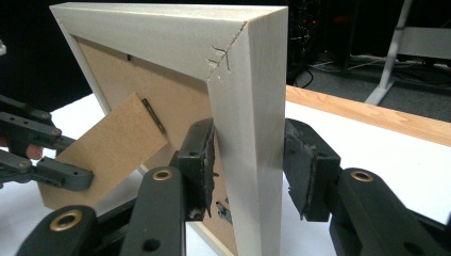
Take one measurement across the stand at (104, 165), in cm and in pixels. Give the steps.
Physical span ≈ 5.2 cm
Edges: (80, 136), (119, 183)
Span in the image = √((119 - 80)² + (183 - 136)²) = 61 px
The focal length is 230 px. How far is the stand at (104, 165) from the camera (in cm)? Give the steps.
Distance from the camera = focal length × physical span / span in the image = 230 × 5.2 / 61 = 19.6 cm
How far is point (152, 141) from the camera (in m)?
0.19
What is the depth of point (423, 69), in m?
1.56
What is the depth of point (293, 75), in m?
1.67
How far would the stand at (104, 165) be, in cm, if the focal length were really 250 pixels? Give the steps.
Distance from the camera = focal length × physical span / span in the image = 250 × 5.2 / 61 = 21.3 cm
